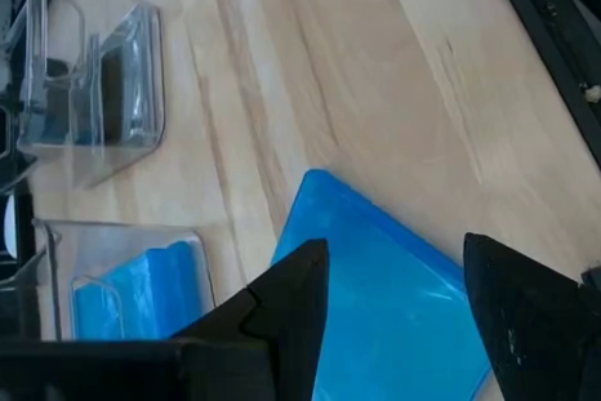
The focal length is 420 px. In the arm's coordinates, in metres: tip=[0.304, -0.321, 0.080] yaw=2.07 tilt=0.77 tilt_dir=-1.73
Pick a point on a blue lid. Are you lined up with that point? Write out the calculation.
Blue lid: pixel (364, 285)
Going straight down, the gripper lands at: (503, 232)
Gap right in the picture: about -0.067 m
Gap up in the picture: about -0.029 m
Picture right, in the arm's axes = (cos(yaw), sin(yaw)) = (cos(2.07), sin(2.07)) = (-0.479, 0.878)
Picture up, in the arm's axes = (-sin(yaw), cos(yaw)) = (-0.878, -0.479)
Move = gap right * picture right + gap up * picture up = -0.067 * (-0.479, 0.878) + (-0.029) * (-0.878, -0.479) = (0.058, -0.045) m
New position = tip + move = (0.304, -0.321) + (0.058, -0.045) = (0.362, -0.366) m
Distance to move = sqrt(0.058^2 + (-0.045)^2) = 0.073 m
Lined up (within 0.02 m)? 0.073 >= 0.02, so no
